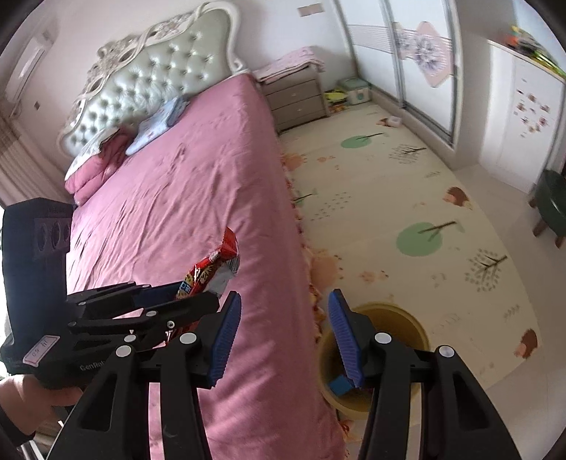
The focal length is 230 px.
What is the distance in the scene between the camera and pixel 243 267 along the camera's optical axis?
1.280 feet

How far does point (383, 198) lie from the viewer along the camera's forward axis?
977mm

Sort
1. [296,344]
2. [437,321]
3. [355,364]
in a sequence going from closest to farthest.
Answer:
[355,364], [296,344], [437,321]

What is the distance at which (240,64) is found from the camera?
4.426 ft

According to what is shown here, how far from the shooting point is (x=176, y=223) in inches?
20.92

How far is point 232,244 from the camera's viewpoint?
0.504ft

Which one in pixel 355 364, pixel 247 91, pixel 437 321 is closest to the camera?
pixel 355 364

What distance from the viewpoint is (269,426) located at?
0.214 meters

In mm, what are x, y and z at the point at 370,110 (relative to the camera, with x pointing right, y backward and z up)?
(666, -1458, 920)

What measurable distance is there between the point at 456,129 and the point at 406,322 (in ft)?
3.054

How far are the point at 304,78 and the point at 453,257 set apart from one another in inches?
55.63

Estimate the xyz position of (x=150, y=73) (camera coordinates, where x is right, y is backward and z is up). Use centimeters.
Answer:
(-103.2, -121.9, 124.2)

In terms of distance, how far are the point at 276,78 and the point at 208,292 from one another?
62.17 inches

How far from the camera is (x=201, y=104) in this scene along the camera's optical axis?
122.7 cm

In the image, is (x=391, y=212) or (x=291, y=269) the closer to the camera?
(x=291, y=269)

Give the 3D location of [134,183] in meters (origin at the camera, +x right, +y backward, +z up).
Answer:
(-0.712, -0.897, 0.230)

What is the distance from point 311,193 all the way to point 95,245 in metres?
1.076

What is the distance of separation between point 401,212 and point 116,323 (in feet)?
3.373

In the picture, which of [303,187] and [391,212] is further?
[303,187]

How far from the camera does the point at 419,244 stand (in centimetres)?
79.2

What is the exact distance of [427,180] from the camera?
0.944 m

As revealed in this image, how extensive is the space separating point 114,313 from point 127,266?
0.495 m

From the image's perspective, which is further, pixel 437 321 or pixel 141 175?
pixel 141 175
